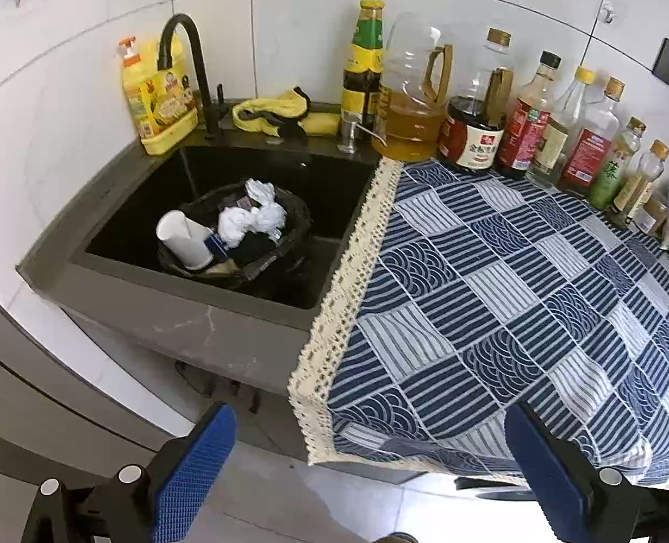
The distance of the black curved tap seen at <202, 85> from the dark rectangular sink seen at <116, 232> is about 30 centimeters.
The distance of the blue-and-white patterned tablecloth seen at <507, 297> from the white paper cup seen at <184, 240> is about 46 centimeters.
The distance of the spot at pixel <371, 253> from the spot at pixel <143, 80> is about 52 centimeters.
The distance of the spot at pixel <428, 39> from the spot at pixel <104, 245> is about 59 centimeters.
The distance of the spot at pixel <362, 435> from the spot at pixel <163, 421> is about 80 centimeters.
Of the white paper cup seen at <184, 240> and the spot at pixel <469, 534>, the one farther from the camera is the spot at pixel <469, 534>.
